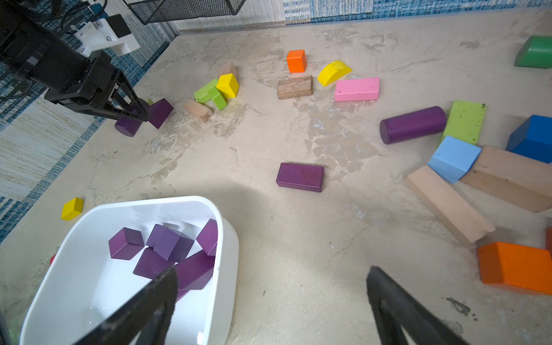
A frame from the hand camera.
[request] Listing the pale wooden block @ (x=464, y=222) and the purple oblong brick @ (x=127, y=241) by position from left to right, someone accidentally reversed the order. Which ended up first, the pale wooden block @ (x=464, y=222) or the purple oblong brick @ (x=127, y=241)?
A. the purple oblong brick B. the pale wooden block
[reply] B. the pale wooden block
[request] If this photo were printed on thin paper and held up to a light, would the purple bar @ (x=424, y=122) look to the right or left of the purple oblong brick @ (x=127, y=241) when seen from the back?
A. left B. right
[reply] A. left
[request] If only the pale wooden block @ (x=464, y=222) can be moved, which way, right or left, should it go in the camera image to line up with the gripper?
A. right B. left
[reply] B. left
[request] Does reaching the pale wooden block @ (x=464, y=222) with the camera take a longer move than reaching the purple oblong brick @ (x=127, y=241)?
A. no B. yes
[reply] A. no
[request] With a depth crop keeping only points closer than some threshold, which of the pale wooden block @ (x=464, y=222) or the purple oblong brick @ (x=127, y=241) could be kept while the other is removed?
A. the purple oblong brick B. the pale wooden block
[reply] B. the pale wooden block
